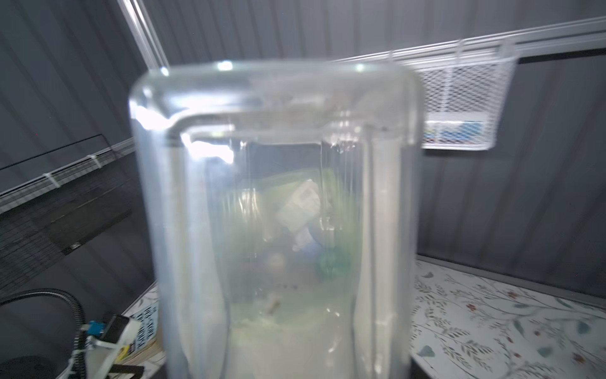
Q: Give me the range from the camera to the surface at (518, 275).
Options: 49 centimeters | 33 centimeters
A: 49 centimeters
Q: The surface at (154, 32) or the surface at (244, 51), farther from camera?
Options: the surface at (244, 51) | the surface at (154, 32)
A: the surface at (154, 32)
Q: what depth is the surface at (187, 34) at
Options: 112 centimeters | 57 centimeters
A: 57 centimeters
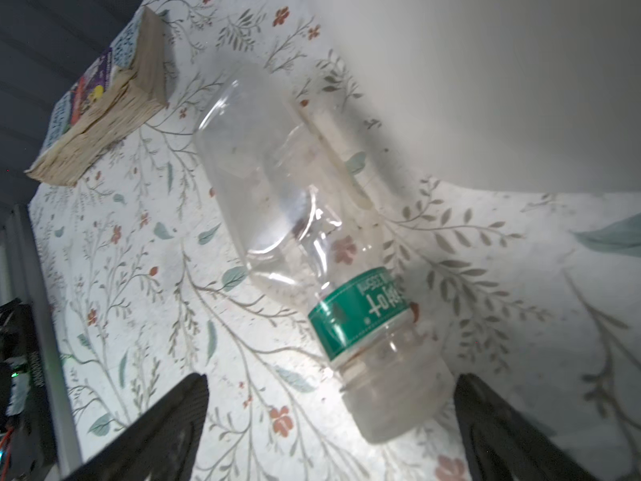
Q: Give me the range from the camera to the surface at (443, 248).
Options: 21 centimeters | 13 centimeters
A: 13 centimeters
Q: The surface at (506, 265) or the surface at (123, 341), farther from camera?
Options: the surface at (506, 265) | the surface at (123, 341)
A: the surface at (123, 341)
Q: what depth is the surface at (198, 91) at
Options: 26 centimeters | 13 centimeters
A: 26 centimeters
